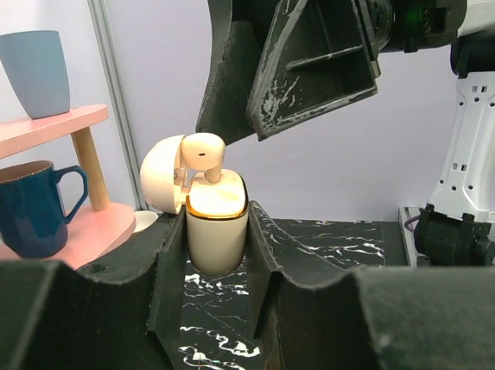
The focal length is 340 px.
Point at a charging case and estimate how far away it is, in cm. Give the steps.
Pixel: (215, 205)
Endpoints: (160, 142), (242, 256)
Size in pixels = √((242 - 160)² + (256 - 142)²) = 140 px
Real size ≈ 5.1 cm
Distance from the camera = focal length × real size / size in pixels = 340 × 5.1 / 140 = 12.4 cm
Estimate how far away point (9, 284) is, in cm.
3.3
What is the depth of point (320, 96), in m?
0.161
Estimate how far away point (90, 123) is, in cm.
41.3
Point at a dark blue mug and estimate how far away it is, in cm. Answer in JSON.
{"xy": [22, 197], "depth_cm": 38.5}
